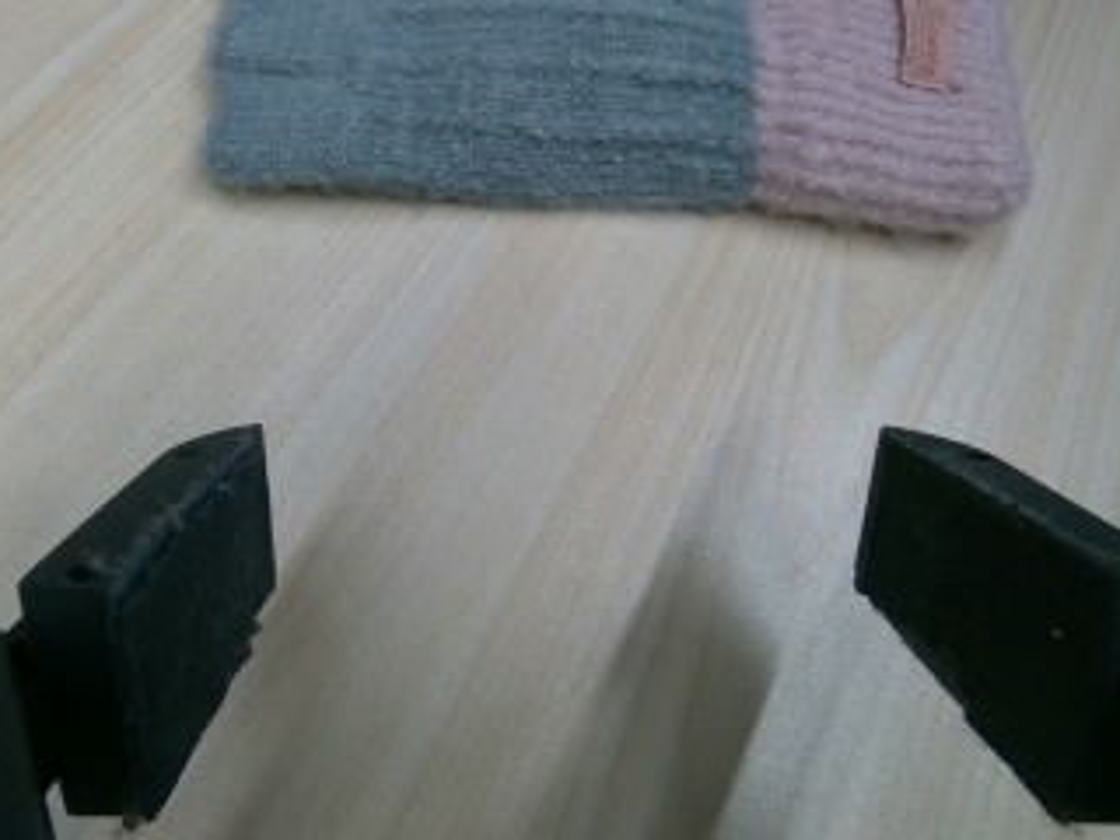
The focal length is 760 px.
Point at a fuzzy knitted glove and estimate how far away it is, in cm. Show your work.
Location: (544, 103)
Edge pixels: (215, 115), (1016, 115)
Apparent size = 1016 - 215 = 801 px
Actual size ≈ 15.1 cm
Distance = focal length × actual size / apparent size = 760 × 15.1 / 801 = 14.3 cm
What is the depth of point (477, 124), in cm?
13.7
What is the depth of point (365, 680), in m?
0.107
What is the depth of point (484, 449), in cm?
12.3
